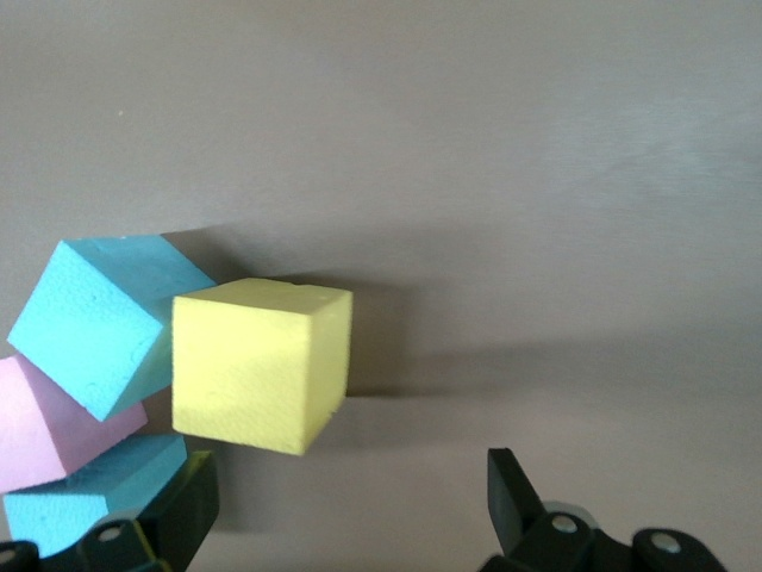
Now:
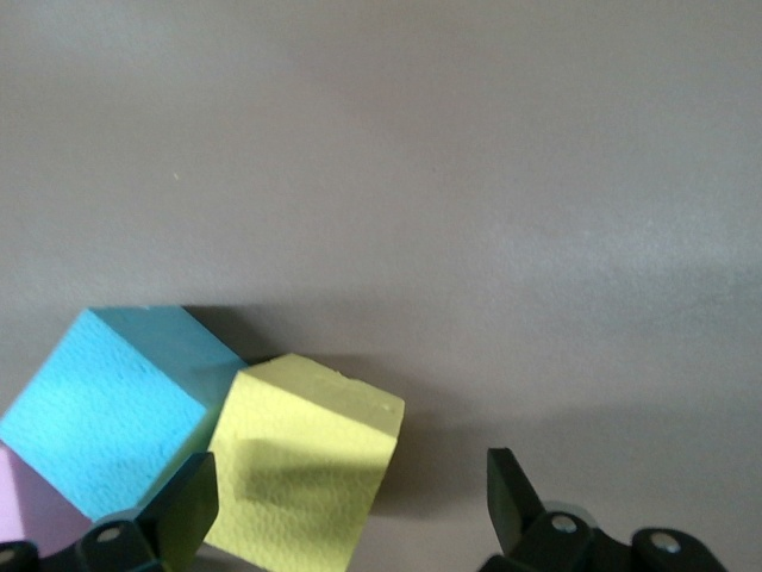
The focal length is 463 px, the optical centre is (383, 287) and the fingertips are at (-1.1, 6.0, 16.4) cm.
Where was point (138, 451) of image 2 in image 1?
[115, 357]
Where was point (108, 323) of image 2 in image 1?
[80, 252]
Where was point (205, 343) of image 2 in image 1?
[177, 268]
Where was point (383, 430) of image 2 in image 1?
[303, 312]
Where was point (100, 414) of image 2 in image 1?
[83, 327]
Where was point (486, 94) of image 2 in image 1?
out of view
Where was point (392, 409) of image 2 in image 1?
[330, 298]
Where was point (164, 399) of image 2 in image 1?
[129, 316]
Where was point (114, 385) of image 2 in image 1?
[90, 304]
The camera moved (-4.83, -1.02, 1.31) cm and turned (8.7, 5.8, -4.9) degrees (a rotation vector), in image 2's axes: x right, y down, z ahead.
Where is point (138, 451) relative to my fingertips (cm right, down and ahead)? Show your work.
In image 1: (115, 357)
Lens distortion: small
Without the rotation = (115, 357) rotated by (-8.7, -5.8, 4.9) degrees = (29, 411)
Disparity in x = 29 - 138 = -109 px
Pixels from centre = 29 - 383 = -354 px
Depth = (focal length * move right - pixels from centre * move ahead) / disparity = (463 * (-4.83) - (-354) * 1.31) / (-109) = (-2236.29 - (-463.74)) / (-109) = -1772.55 / (-109) = 16.3 cm
Right of the camera = (x - centre x) * depth / focal length = (138 - 383) * 16.3 / 463 = -8.6 cm
Down from the camera = (y - centre y) * depth / focal length = (451 - 287) * 16.3 / 463 = 5.8 cm
Offset = (right, down, depth) - fingertips = (-8.6, 5.8, 16.3) - (-1.1, 6.0, 16.4) = (-7.5, -0.2, -0.1) cm
If I closed now, would that point be between the fingertips? no
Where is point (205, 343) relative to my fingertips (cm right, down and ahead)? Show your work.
In image 1: (177, 268)
Lens distortion: small
Without the rotation = (177, 268) rotated by (-8.7, -5.8, 4.9) degrees = (117, 319)
Disparity in x = 117 - 205 = -88 px
Pixels from centre = 117 - 383 = -266 px
Depth = (focal length * move right - pixels from centre * move ahead) / disparity = (463 * (-4.83) - (-266) * 1.31) / (-88) = (-2236.29 - (-348.46)) / (-88) = -1887.83 / (-88) = 21.5 cm
Right of the camera = (x - centre x) * depth / focal length = (205 - 383) * 21.5 / 463 = -8.3 cm
Down from the camera = (y - centre y) * depth / focal length = (343 - 287) * 21.5 / 463 = 2.6 cm
Offset = (right, down, depth) - fingertips = (-8.3, 2.6, 21.5) - (-1.1, 6.0, 16.4) = (-7.2, -3.4, 5.1) cm
If I closed now, would that point be between the fingertips? no
